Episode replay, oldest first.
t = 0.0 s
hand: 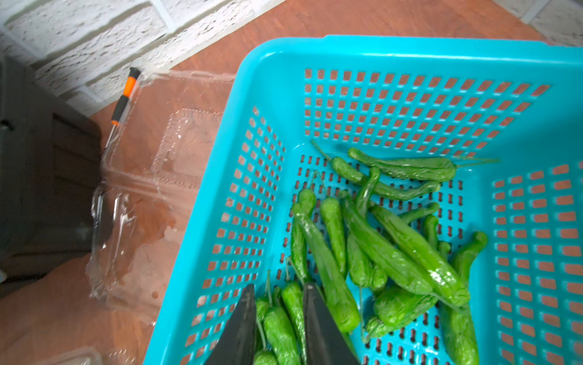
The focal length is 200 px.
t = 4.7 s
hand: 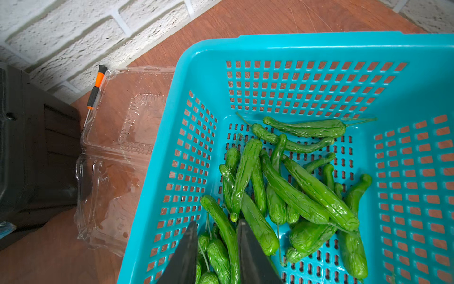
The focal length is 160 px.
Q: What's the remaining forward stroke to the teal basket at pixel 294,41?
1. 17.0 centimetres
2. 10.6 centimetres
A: 2.
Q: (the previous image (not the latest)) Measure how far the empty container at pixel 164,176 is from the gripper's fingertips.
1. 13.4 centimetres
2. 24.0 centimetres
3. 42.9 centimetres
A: 2.
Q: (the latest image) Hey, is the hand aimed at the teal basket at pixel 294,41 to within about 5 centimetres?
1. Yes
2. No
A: 2.
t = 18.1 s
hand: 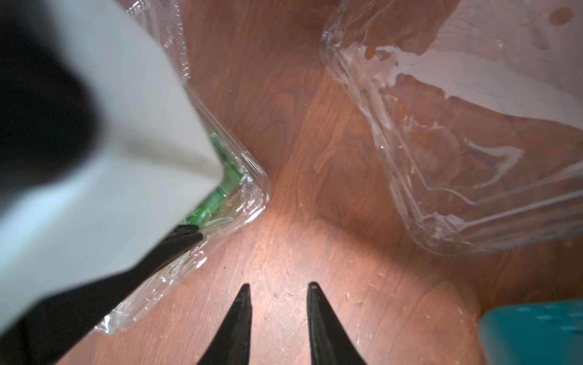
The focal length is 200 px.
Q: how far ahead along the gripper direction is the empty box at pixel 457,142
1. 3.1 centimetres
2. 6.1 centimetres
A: 2.
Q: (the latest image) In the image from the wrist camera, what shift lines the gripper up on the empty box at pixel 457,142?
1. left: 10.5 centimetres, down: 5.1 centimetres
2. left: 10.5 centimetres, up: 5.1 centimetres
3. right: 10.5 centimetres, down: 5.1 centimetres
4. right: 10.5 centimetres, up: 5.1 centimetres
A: 4.
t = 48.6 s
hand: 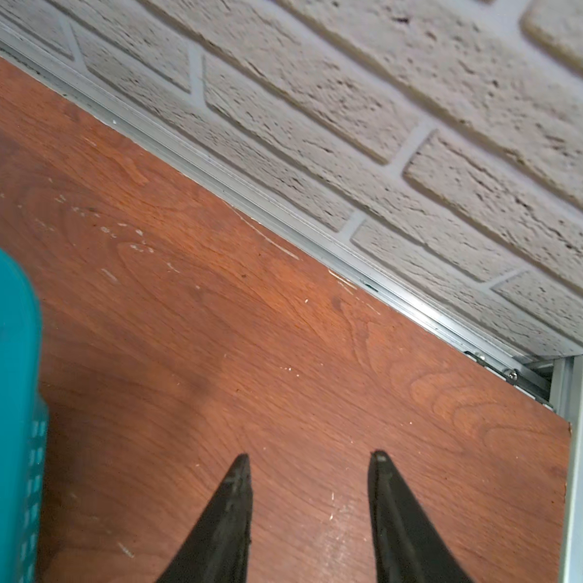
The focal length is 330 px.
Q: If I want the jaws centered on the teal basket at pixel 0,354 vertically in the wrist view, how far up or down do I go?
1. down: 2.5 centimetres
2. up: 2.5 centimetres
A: 2.
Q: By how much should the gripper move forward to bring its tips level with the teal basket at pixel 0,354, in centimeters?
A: 2.0 centimetres
